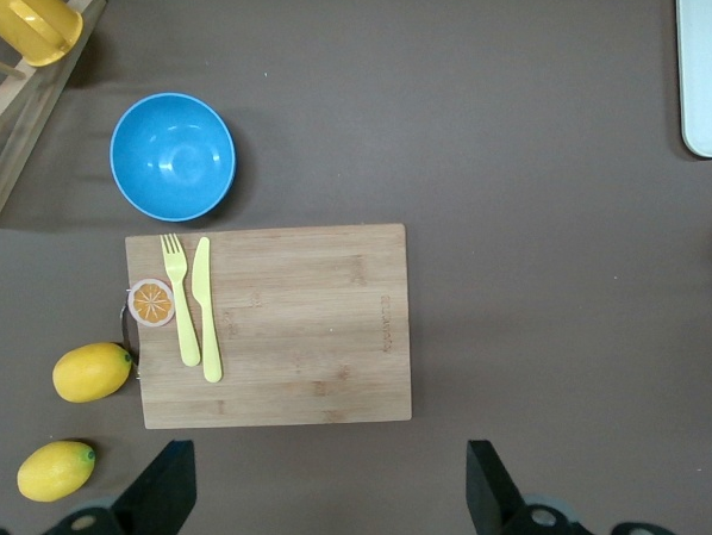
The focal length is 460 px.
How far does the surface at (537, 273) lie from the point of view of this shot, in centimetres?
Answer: 55.1 centimetres.
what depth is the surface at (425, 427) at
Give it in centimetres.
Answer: 57.0 centimetres.
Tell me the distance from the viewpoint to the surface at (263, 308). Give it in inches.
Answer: 21.6 inches.
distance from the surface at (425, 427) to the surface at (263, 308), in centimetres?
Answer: 24.8 centimetres.
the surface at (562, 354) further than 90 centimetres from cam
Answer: No.
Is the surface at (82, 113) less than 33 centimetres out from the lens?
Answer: No.
